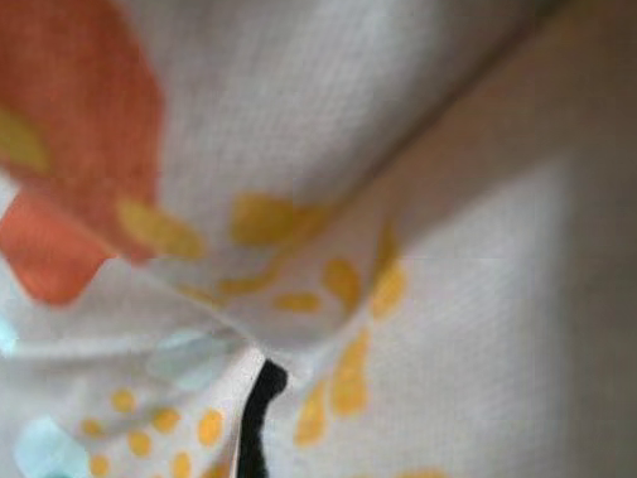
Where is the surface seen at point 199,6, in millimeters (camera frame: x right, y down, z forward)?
(-15, -29, 63)

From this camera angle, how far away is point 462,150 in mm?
64

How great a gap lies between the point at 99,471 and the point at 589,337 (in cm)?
10.2

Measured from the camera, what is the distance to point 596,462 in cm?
5.5

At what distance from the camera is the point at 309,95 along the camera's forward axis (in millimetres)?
62

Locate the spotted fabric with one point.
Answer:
(305, 251)

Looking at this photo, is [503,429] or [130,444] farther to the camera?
[130,444]

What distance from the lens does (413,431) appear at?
0.066m

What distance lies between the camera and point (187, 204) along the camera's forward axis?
65 millimetres

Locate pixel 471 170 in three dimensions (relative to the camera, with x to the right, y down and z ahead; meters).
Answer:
(0.019, -0.009, 0.065)

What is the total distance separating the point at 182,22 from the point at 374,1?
23 millimetres

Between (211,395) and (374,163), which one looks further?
(211,395)

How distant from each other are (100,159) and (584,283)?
64 mm

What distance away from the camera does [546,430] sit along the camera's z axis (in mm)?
57

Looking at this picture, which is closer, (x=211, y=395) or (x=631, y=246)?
(x=631, y=246)

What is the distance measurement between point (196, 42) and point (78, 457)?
9.9cm

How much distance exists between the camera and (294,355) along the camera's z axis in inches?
2.94

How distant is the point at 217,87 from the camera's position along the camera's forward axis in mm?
60
